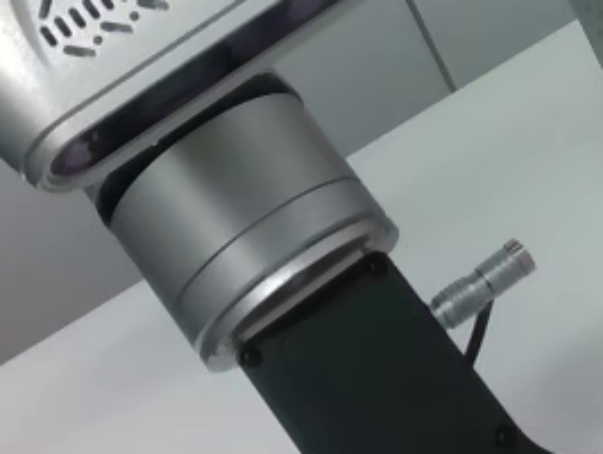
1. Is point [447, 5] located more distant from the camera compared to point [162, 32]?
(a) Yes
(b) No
(a) Yes
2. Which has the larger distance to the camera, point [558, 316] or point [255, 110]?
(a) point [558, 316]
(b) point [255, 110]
(a) point [558, 316]
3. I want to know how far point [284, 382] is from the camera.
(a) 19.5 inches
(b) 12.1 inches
(b) 12.1 inches
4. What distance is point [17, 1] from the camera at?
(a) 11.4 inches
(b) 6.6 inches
(a) 11.4 inches
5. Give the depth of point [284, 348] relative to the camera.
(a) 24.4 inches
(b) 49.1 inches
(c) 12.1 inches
(c) 12.1 inches
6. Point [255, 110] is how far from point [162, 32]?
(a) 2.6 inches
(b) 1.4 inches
(b) 1.4 inches
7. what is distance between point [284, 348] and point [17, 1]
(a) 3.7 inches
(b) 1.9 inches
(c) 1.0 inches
(a) 3.7 inches
